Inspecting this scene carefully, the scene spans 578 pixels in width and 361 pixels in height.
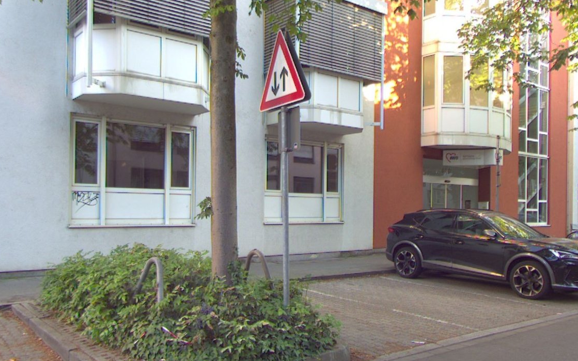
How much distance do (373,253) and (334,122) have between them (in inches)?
151

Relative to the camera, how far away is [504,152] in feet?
67.8

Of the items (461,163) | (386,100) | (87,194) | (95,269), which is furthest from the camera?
(461,163)

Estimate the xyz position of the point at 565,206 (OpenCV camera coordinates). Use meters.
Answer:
(12.50, 1.17, 23.77)

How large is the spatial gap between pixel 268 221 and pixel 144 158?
13.4 ft

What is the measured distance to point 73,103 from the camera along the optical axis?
964 cm

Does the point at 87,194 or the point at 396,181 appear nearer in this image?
the point at 87,194

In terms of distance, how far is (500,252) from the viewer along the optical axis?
9747mm

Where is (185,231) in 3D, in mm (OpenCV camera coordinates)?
(-2313, 1087, 11183)

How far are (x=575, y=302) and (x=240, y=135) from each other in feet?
24.6

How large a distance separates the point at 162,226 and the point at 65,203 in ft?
6.86

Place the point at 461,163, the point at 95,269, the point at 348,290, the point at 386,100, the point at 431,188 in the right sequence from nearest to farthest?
1. the point at 95,269
2. the point at 348,290
3. the point at 386,100
4. the point at 461,163
5. the point at 431,188

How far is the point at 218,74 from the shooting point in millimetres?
4985

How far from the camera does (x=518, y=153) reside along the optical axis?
25388mm

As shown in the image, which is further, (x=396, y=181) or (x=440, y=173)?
(x=440, y=173)

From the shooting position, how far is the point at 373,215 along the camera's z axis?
1559cm

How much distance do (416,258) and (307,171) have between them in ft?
20.2

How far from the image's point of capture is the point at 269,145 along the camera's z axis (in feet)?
58.2

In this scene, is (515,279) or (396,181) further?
(396,181)

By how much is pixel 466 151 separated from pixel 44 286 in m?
14.6

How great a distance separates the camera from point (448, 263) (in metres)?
10.6

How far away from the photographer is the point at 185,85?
9.94 metres

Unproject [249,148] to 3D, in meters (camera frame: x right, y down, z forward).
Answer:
(-0.96, -0.74, 12.31)
